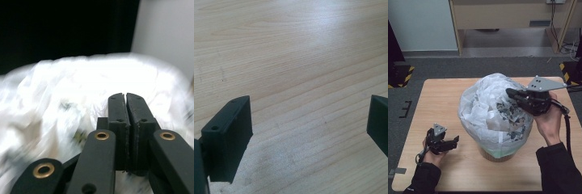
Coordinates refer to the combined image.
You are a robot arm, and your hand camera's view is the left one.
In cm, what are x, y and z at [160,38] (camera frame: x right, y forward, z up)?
(58.7, 157.7, 54.1)

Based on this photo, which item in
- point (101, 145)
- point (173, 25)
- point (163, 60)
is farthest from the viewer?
point (163, 60)

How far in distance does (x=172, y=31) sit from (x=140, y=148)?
5.333ft

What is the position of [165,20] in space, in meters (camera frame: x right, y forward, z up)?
(0.594, 1.479, 0.664)

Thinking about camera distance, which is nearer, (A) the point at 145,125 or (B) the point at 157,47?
(A) the point at 145,125

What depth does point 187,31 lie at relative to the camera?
1.358m

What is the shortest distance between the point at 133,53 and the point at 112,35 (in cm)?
42.4

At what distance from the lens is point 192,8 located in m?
1.274

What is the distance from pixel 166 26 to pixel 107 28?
518 millimetres

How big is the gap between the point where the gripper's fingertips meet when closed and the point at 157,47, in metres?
1.702

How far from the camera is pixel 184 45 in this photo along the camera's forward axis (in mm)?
1422

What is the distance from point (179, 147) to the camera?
63 millimetres

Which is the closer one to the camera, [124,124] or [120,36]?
[124,124]

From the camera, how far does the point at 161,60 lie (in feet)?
5.444

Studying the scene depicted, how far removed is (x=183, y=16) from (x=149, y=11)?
336 mm

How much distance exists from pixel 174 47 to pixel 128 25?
449mm

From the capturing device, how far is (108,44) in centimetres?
168.5

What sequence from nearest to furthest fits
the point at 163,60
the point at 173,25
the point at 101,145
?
the point at 101,145, the point at 173,25, the point at 163,60

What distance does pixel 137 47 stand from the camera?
6.049 ft

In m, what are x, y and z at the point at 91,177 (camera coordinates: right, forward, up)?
(-0.001, 0.052, -0.024)

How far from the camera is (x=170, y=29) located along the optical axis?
1468 mm

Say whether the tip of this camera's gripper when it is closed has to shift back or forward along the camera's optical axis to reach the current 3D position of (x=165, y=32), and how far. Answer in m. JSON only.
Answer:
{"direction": "forward", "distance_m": 1.408}

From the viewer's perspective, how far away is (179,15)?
4.502 ft

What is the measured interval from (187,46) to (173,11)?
1.017 ft

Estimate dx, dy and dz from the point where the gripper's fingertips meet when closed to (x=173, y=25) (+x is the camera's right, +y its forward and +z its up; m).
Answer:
(0.631, 1.326, 0.613)

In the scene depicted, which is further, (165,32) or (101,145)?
(165,32)

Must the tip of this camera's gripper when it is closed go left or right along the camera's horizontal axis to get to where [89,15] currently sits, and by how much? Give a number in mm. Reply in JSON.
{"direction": "left", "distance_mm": 80}
